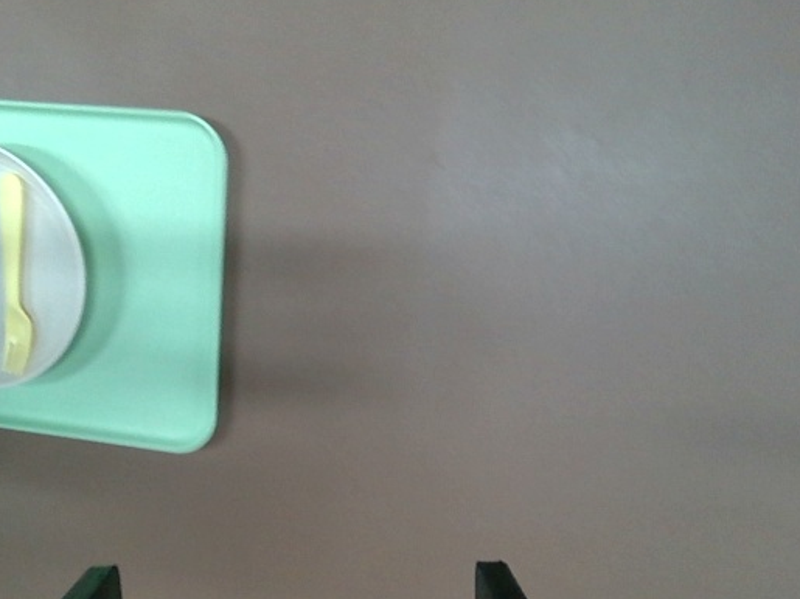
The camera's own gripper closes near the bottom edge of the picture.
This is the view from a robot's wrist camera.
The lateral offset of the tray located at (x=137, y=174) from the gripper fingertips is 14.0 centimeters left.
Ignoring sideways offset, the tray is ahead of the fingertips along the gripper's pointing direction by 31.4 centimeters.
